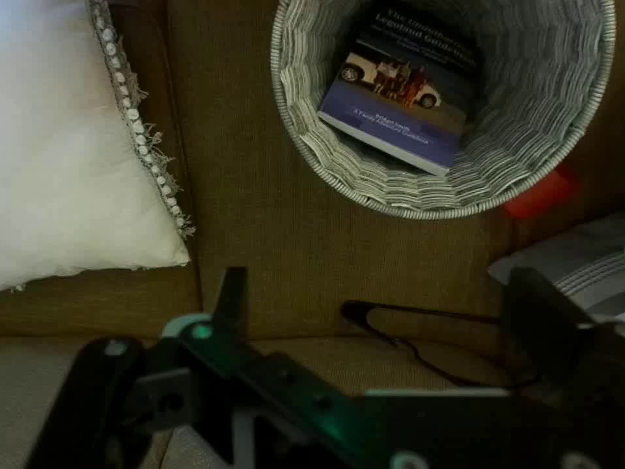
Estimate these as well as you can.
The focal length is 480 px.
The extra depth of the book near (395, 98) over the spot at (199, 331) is 50.4 cm.
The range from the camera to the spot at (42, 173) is 66.2 cm.
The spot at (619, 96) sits 66.3 cm from the camera.
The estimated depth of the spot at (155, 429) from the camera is 11.4 cm.
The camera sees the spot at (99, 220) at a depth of 69.5 cm.
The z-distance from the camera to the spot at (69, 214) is 68.5 cm.
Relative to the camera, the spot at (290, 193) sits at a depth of 76.6 cm.
